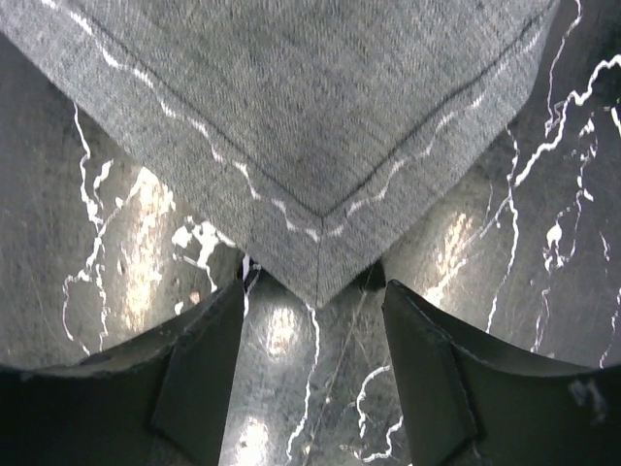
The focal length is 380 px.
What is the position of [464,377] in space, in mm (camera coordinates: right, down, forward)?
(27, 25, 68)

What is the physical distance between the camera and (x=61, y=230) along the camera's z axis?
0.142 metres

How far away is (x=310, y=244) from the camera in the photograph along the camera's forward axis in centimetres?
14.8

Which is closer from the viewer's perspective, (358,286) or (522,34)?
(522,34)

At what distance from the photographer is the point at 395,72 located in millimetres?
118

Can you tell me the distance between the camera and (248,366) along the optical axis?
164mm

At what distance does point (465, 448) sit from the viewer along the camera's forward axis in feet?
0.227

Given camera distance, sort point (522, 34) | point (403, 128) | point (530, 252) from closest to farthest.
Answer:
point (522, 34) < point (403, 128) < point (530, 252)

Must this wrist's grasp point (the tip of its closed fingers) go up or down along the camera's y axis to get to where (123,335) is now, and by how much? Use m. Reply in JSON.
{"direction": "down", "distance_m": 0.021}

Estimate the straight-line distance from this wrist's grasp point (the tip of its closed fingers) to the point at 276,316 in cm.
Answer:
2.1

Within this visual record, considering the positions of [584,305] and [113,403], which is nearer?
[113,403]

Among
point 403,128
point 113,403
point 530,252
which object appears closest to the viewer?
point 113,403

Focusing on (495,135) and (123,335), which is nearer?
(495,135)

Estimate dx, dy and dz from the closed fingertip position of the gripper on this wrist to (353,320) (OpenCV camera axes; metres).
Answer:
(0.018, 0.016, 0.011)

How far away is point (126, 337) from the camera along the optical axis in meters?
0.156

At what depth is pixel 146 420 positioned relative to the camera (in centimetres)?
6.4

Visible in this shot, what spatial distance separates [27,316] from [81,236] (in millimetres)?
43

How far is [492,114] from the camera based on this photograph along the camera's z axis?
0.129 metres

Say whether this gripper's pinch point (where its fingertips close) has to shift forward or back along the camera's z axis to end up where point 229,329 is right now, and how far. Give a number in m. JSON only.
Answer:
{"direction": "back", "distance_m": 0.026}

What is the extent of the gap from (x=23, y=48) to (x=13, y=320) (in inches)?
4.07

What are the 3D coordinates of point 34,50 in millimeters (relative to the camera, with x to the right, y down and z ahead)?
(-91, -60, 122)

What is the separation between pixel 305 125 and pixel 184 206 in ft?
0.179

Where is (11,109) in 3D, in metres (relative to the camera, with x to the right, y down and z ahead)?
(-0.103, -0.044, 0.128)

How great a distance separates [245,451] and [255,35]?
17.4cm

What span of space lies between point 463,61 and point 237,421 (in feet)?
0.558

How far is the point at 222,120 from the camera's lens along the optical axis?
0.428 feet

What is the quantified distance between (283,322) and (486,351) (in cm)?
9.4
